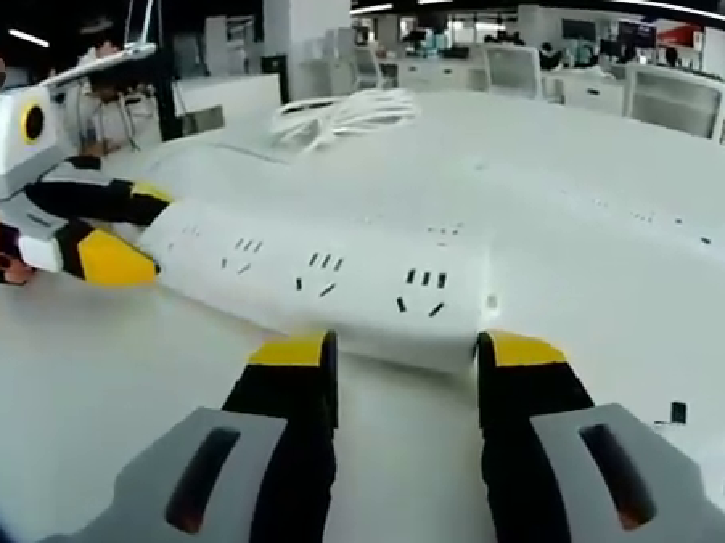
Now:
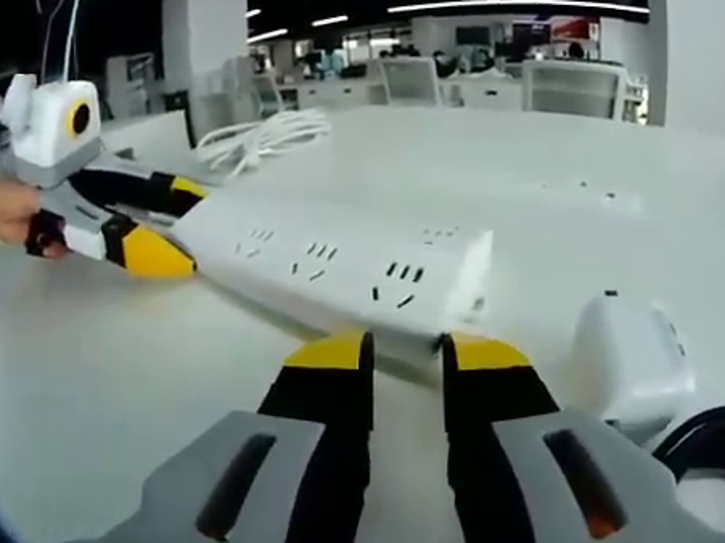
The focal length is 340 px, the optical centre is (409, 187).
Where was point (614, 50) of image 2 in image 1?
[718, 63]
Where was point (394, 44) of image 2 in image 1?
[500, 30]
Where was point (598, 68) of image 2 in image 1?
[700, 80]
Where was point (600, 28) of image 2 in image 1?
[704, 37]
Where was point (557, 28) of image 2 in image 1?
[662, 32]
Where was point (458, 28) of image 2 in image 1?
[564, 20]
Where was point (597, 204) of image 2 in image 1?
[682, 247]
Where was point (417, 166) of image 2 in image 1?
[497, 167]
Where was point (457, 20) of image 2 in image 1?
[563, 12]
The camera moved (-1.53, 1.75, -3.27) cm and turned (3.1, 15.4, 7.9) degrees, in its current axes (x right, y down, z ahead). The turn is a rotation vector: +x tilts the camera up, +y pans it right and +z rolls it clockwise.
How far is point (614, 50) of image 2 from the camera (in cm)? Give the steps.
In image 1: (718, 63)
Lens distortion: too large to triangulate
Depth by eye: about 437.2 cm
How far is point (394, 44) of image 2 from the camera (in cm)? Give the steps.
In image 1: (500, 30)
Lens distortion: too large to triangulate
Depth by eye: about 504.0 cm
